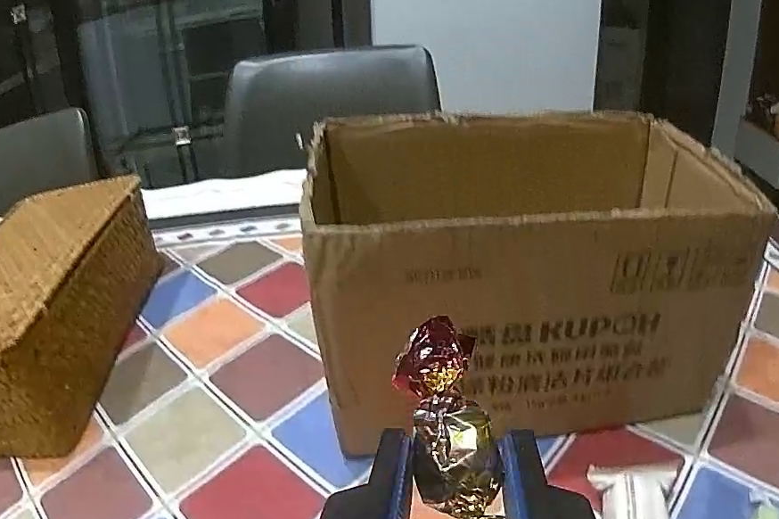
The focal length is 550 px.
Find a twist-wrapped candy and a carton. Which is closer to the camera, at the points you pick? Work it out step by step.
Twist-wrapped candy: pixel (455, 471), depth ≈ 10.8 cm
Carton: pixel (598, 250), depth ≈ 23.7 cm
Depths: 10.8 < 23.7
Answer: twist-wrapped candy
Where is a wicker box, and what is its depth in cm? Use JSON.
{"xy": [4, 358], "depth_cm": 24.0}
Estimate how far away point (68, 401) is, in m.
0.29
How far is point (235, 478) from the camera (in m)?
0.29
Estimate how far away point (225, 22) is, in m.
1.25
